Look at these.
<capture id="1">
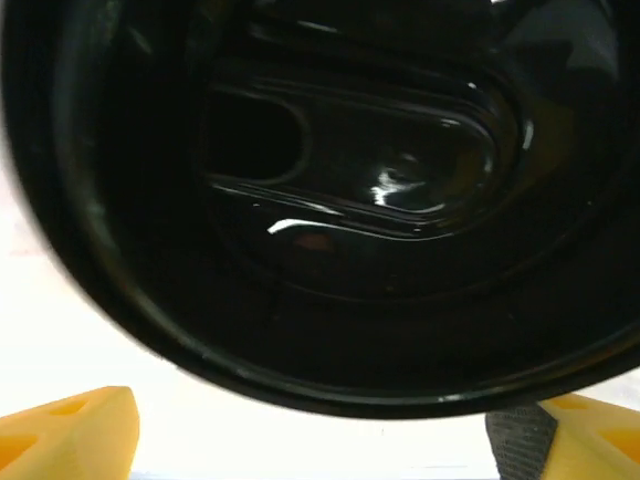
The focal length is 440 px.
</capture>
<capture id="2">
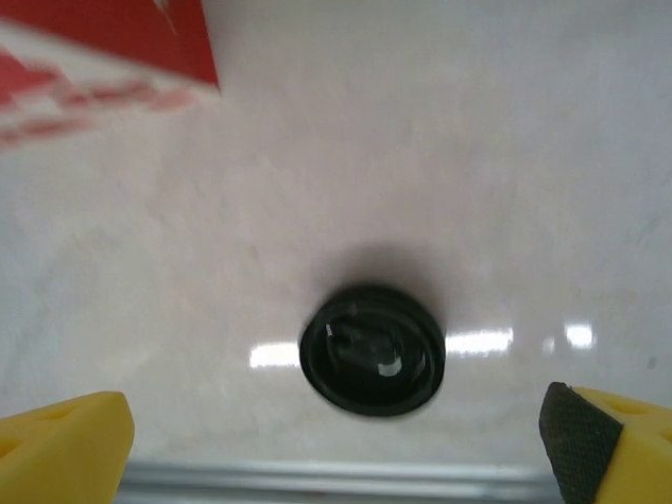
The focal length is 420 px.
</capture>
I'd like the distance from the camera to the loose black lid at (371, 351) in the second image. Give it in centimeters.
About 27.4 cm.
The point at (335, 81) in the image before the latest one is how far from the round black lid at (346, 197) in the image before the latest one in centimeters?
2.0 cm
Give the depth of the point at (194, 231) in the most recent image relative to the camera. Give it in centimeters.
The camera is 30.6 cm from the point at (194, 231) in the most recent image.
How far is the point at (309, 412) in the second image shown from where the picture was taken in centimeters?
The depth is 31.5 cm.
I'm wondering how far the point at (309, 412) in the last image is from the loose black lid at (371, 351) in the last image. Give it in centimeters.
About 8.2 cm.
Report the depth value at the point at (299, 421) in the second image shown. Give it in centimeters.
31.9 cm.
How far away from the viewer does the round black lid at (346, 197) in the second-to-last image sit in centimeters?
8.0 cm from the camera.
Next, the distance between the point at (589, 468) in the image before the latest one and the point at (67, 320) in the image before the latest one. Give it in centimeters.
About 11.7 cm.
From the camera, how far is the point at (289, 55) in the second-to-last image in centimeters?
Maybe 7.1 cm.
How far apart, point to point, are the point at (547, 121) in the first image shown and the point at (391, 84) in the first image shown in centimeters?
Somewhere around 2.7 cm.
